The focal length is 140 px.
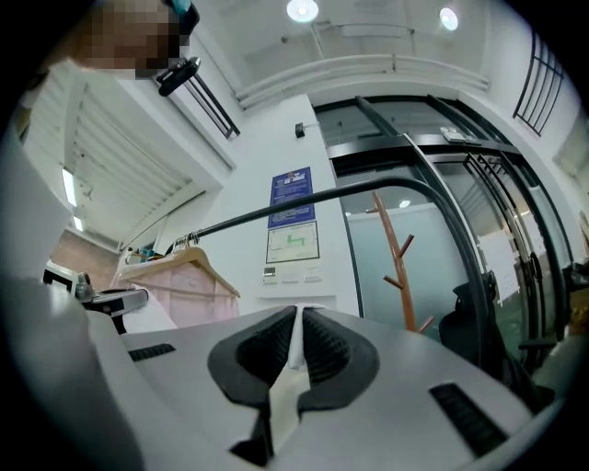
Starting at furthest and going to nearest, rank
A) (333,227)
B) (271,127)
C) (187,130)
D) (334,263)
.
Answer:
(271,127)
(187,130)
(333,227)
(334,263)

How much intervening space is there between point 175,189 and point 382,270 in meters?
2.56

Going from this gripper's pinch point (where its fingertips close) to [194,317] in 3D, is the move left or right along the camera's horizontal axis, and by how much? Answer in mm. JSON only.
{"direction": "left", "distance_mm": 335}

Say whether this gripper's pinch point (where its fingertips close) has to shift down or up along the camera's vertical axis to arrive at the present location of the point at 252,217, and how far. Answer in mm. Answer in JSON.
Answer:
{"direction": "up", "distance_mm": 110}

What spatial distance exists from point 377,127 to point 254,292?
260.6 centimetres

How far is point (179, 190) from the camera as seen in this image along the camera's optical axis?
1.51 m

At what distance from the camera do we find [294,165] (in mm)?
1010

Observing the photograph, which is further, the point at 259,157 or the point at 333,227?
the point at 259,157

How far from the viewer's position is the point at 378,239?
3.120ft

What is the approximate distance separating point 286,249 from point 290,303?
0.897 feet

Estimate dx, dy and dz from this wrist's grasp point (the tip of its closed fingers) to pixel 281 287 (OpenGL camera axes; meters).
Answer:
(-0.083, -0.195, -0.560)

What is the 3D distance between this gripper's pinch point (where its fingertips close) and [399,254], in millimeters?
496

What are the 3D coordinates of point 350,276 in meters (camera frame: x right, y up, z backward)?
(0.228, -0.174, -0.593)

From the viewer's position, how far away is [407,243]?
1.321 feet

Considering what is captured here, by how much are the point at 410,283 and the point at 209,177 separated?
188.9cm

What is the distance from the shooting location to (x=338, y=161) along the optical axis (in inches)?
51.25

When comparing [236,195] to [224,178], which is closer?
[236,195]

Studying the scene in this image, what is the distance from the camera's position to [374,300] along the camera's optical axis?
0.81 m

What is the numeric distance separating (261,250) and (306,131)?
1.26 meters

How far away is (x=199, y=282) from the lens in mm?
416

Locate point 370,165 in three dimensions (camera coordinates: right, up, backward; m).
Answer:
(0.755, 0.773, -1.289)

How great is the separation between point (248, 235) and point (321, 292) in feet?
1.88

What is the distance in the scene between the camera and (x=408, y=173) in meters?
1.17

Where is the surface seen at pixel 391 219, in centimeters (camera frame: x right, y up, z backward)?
(73.1, 14.6, -98.3)

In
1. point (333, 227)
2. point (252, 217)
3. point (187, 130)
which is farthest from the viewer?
point (187, 130)

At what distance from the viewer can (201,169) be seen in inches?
41.60

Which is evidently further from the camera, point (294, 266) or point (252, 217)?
point (294, 266)
